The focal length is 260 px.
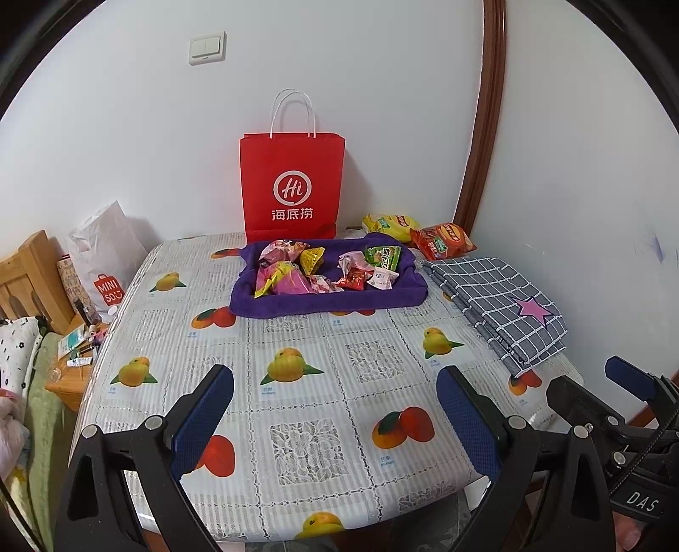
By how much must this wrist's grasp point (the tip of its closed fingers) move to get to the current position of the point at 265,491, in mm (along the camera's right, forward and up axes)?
(-73, 82, -173)

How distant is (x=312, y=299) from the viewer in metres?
0.433

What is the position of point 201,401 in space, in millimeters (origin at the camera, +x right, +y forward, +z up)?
(-48, 80, -39)

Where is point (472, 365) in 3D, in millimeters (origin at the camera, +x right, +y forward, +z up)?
(224, 370, -114)

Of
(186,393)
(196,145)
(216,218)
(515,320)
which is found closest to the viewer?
(186,393)

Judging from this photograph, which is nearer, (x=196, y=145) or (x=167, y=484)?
(x=167, y=484)

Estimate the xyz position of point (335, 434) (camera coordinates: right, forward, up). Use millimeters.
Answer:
(1, 278, -164)

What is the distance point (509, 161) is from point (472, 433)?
2.720ft

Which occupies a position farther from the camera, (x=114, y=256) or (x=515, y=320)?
(x=114, y=256)

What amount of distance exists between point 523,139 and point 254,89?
73.4cm

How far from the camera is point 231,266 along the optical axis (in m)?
0.552

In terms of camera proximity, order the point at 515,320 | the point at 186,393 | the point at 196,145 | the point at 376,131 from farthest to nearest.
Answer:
the point at 376,131, the point at 196,145, the point at 515,320, the point at 186,393

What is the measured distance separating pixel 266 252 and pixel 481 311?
43.6 centimetres

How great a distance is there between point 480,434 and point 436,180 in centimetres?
83.5

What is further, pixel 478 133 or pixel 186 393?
pixel 478 133

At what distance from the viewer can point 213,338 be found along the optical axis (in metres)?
0.381

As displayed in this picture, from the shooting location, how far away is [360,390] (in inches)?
13.03

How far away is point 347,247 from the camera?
0.611 metres

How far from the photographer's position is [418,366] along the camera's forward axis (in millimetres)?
367

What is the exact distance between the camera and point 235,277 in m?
0.521

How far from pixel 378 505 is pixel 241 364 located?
261mm

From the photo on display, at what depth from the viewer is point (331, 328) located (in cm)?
42.7

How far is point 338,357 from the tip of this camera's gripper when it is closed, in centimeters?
25.3

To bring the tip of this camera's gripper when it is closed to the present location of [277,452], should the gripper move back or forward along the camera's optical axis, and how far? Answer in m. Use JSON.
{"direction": "forward", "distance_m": 0.122}

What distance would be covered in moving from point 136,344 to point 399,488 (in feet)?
1.462

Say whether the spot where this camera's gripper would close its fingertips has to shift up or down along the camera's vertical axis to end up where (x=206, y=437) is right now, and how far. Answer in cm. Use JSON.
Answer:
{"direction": "down", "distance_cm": 1.8}

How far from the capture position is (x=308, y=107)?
0.519 metres
